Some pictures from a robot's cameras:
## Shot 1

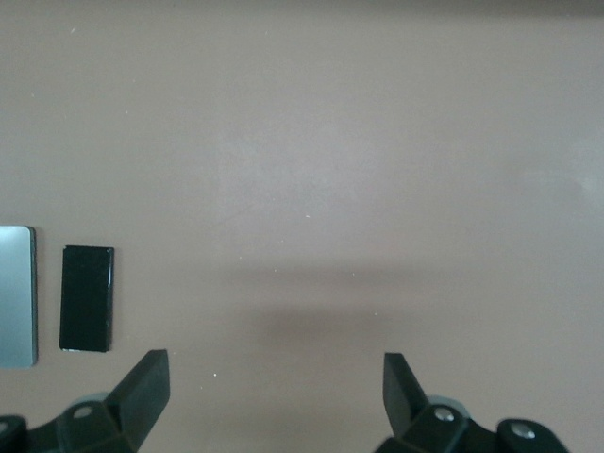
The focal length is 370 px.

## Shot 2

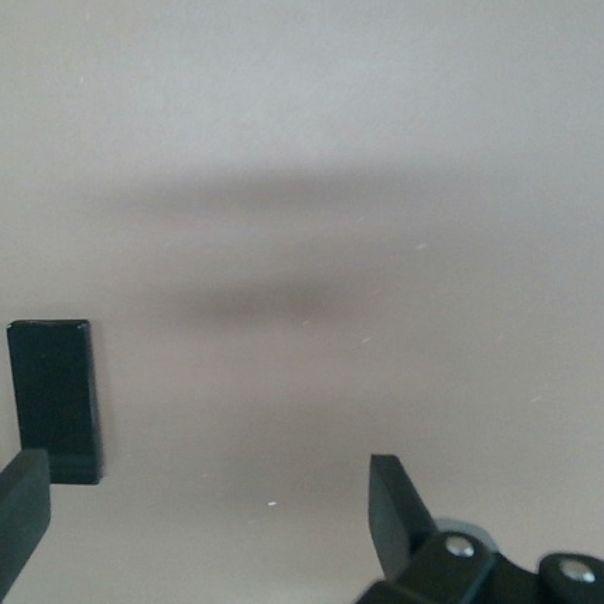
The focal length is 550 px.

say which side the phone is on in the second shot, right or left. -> Left.
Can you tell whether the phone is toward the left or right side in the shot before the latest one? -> Left.
